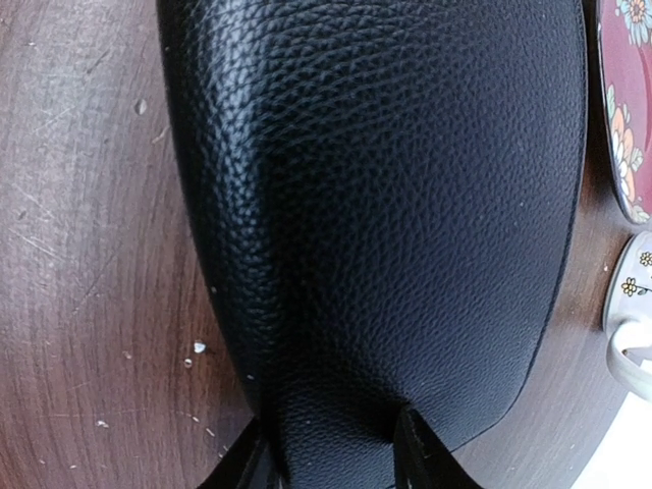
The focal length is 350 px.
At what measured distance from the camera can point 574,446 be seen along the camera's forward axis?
25.9 centimetres

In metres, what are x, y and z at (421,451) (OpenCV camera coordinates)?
(0.021, 0.048, 0.067)

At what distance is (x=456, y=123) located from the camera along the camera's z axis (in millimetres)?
66

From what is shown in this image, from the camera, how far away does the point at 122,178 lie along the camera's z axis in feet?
0.233

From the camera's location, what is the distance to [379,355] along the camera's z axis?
76 mm

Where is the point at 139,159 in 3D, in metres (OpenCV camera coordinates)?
(-0.045, -0.020, 0.072)

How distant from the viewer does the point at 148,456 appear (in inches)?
3.49

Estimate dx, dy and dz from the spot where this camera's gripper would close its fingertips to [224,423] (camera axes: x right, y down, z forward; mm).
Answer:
(-36, 3, 4)

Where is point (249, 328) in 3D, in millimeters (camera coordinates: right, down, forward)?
(-16, 16, 63)

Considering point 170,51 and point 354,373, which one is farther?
point 354,373

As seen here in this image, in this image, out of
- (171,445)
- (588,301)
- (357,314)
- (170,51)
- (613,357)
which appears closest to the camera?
(170,51)

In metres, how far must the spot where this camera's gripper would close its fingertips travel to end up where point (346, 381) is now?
0.029

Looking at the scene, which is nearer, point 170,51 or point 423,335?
point 170,51

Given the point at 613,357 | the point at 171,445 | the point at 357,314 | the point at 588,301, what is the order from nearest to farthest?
1. the point at 357,314
2. the point at 171,445
3. the point at 613,357
4. the point at 588,301

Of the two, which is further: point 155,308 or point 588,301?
point 588,301

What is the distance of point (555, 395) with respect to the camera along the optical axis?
0.187 metres

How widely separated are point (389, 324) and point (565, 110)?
0.259 feet

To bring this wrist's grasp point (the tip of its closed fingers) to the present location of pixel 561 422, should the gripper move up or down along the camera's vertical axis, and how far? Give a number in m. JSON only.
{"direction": "down", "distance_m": 0.091}

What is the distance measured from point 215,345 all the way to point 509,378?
10.3 centimetres

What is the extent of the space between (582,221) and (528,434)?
14.9 cm

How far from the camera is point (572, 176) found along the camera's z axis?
88 mm

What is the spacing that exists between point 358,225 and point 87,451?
11.4 centimetres

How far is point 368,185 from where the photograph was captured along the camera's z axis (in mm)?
62

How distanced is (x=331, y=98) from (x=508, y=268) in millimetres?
67

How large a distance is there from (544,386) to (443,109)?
0.194m

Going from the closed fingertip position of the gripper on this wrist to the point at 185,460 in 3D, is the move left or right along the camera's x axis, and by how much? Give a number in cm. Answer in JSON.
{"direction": "left", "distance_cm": 5.1}

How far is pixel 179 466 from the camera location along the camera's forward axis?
0.308ft
